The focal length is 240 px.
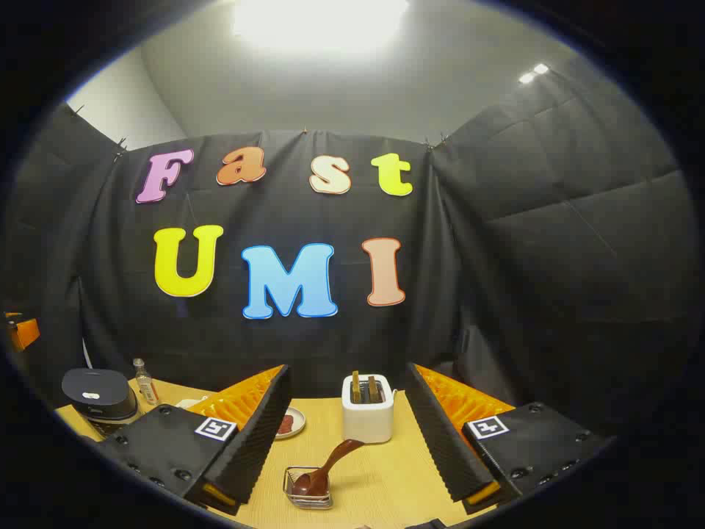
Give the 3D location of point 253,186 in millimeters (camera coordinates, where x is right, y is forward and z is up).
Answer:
(-431, 917, 389)

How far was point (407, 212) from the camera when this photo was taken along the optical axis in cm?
103.6

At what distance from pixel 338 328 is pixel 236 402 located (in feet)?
2.681

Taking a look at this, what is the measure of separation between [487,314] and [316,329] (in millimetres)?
658

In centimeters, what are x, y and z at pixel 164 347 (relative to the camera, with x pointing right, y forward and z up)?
(-78.4, 68.5, -39.0)

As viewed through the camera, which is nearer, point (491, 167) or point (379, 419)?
point (379, 419)

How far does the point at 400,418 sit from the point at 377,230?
81.2 centimetres

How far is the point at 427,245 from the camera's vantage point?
3.238 ft

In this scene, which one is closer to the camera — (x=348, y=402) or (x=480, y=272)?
(x=348, y=402)

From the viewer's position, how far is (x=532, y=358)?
521 mm

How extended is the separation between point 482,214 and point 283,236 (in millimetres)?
793

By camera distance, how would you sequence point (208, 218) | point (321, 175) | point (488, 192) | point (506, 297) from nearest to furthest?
point (506, 297) < point (488, 192) < point (208, 218) < point (321, 175)

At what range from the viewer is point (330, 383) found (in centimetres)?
82.6

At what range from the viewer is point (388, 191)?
1045 millimetres

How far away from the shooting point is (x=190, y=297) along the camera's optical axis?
2.505 ft

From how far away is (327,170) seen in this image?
1013 millimetres

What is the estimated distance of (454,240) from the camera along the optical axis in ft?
3.160
